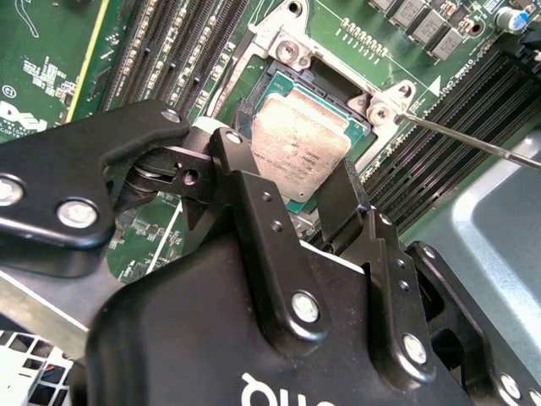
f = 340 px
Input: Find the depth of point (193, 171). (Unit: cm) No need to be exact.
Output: 11 cm.
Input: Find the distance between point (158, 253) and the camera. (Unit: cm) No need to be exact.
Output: 19 cm.
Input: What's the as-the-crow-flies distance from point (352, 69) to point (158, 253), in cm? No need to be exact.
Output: 14 cm.
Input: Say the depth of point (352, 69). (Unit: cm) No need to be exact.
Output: 13 cm.
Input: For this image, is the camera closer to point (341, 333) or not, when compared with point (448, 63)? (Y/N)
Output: Y.
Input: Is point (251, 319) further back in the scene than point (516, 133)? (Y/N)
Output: N.
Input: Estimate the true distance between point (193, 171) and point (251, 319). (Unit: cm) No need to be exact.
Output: 6 cm.
